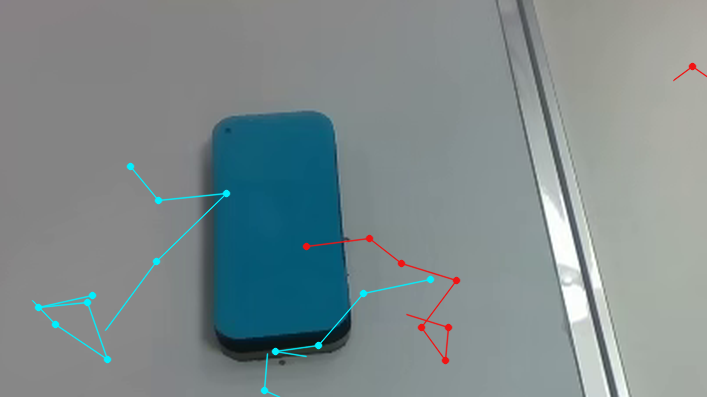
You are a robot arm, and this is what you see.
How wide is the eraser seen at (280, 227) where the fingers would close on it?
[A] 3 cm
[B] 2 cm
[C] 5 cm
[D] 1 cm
[C] 5 cm
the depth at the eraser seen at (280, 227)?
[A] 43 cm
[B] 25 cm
[A] 43 cm
